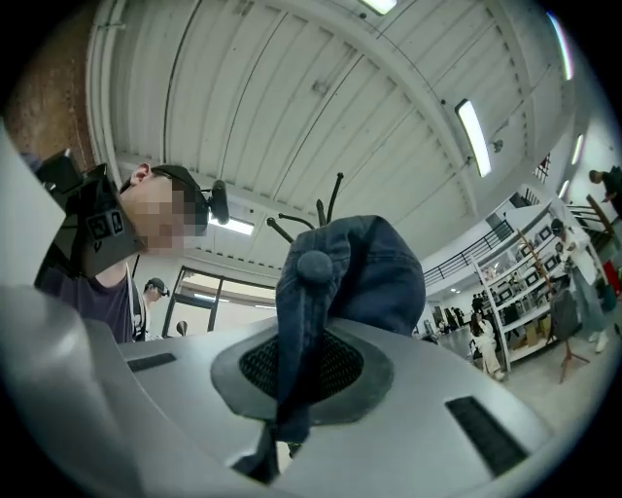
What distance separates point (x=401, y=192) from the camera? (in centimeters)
I'd estimate 180.0 centimeters.
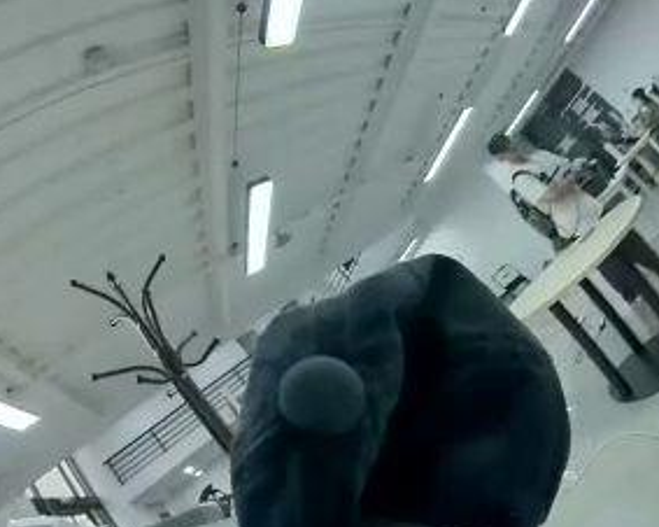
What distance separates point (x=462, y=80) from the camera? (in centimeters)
I'd estimate 413.3 centimeters.
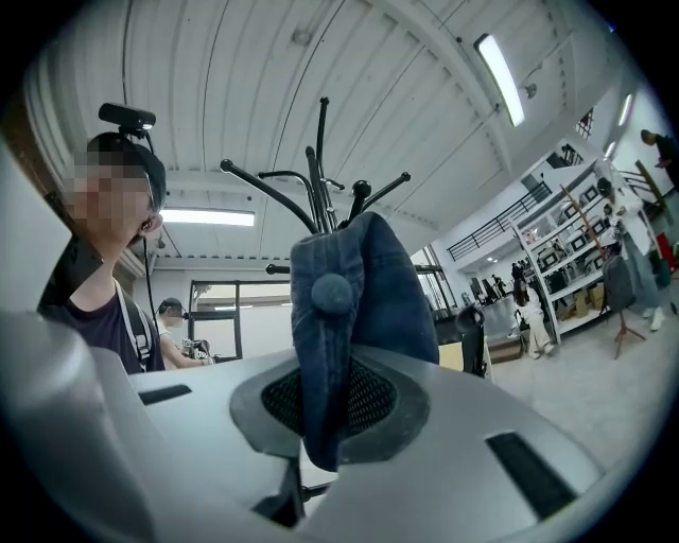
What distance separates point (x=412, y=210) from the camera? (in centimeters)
I'd estimate 255.2 centimeters.
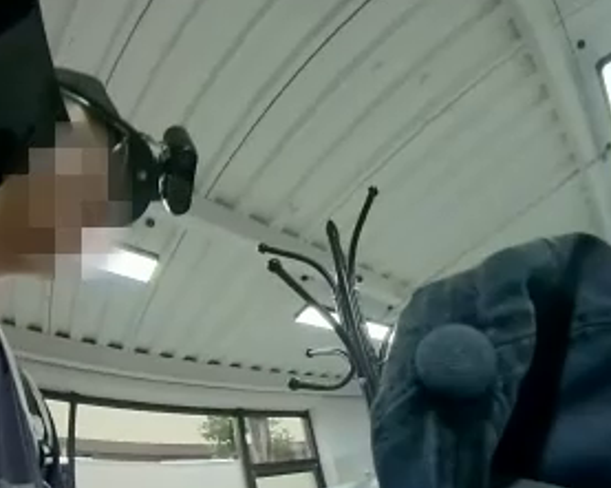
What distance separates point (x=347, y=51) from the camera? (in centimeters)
I'd estimate 156.3 centimeters.
